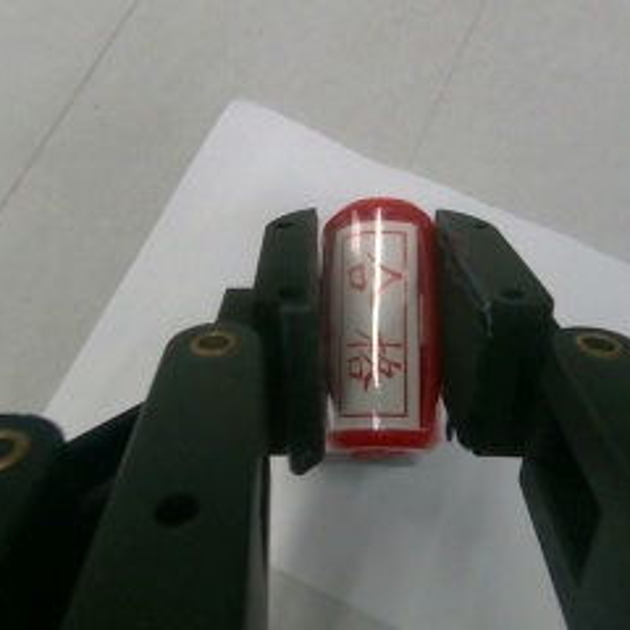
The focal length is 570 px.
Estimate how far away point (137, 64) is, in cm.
15.8
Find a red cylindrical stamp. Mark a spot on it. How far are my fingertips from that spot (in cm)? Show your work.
Where the fingertips would meet: pixel (361, 290), depth ~ 10.8 cm
Red cylindrical stamp: pixel (379, 326), depth ~ 10.3 cm
Forward = object depth - fingertip depth = 10.3 - 10.8 = -0.5 cm
Right of the fingertips ~ 0.3 cm
Down from the fingertips ~ 0.7 cm
Straight-line distance = sqrt(forward**2 + right**2 + down**2) = sqrt((-0.5)**2 + 0.3**2 + 0.7**2) = 0.9 cm
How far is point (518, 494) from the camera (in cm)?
13.2
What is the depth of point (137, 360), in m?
0.14
